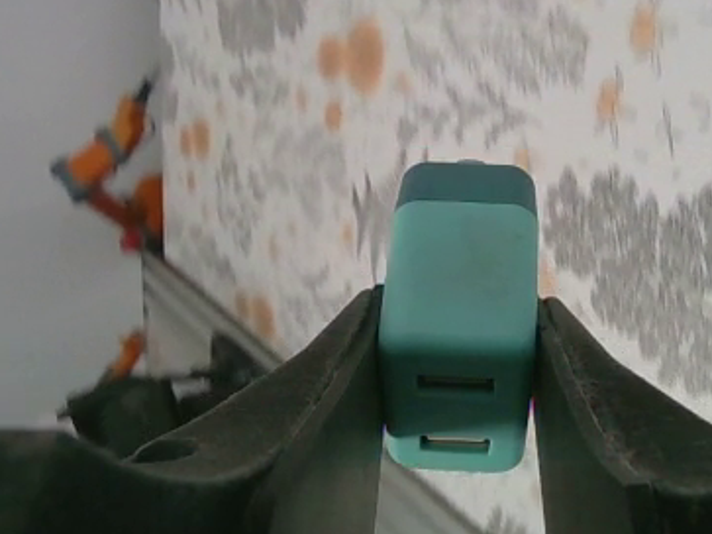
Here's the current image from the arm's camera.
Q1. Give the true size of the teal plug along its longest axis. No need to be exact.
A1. 6 cm.

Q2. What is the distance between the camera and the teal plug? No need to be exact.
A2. 13 cm.

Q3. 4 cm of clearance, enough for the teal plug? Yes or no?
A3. Yes.

